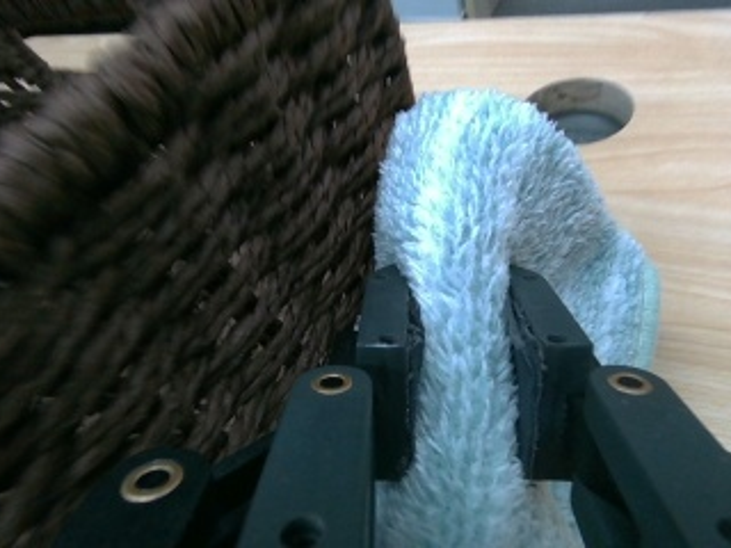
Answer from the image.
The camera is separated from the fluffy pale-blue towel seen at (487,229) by 8.8 cm.
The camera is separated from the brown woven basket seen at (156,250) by 8.9 cm.
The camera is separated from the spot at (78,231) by 7.8 cm.
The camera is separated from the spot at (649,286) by 13.3 cm.
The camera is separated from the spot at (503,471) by 7.7 cm.
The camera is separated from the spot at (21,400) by 7.8 cm.
